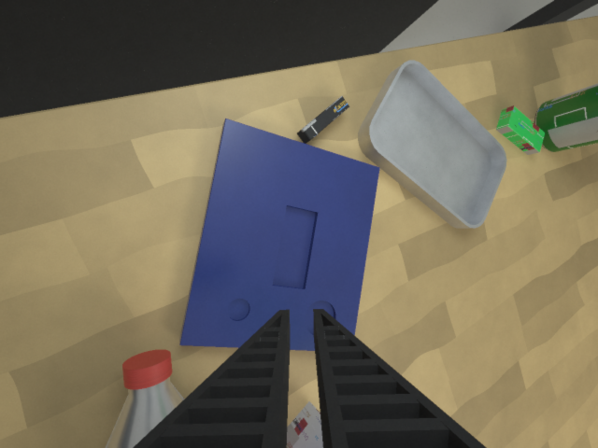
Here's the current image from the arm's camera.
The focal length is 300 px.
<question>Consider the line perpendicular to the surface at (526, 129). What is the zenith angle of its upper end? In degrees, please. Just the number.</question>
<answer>0</answer>
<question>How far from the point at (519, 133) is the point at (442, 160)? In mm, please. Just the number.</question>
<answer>128</answer>
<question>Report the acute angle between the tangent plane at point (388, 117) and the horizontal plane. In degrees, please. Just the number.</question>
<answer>0</answer>
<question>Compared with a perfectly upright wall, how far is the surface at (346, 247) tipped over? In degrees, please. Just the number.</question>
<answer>90</answer>
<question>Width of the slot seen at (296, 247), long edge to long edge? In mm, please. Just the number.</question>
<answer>32</answer>
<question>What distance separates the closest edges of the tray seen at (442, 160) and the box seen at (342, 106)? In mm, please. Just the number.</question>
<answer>25</answer>
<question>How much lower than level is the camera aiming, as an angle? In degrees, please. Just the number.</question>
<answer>68</answer>
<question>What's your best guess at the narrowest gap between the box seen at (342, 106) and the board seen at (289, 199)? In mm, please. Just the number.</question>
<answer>4</answer>
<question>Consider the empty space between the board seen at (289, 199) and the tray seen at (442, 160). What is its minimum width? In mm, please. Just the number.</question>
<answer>8</answer>
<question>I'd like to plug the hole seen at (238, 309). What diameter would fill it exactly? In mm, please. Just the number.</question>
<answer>19</answer>
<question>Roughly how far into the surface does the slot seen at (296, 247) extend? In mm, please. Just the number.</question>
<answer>5</answer>
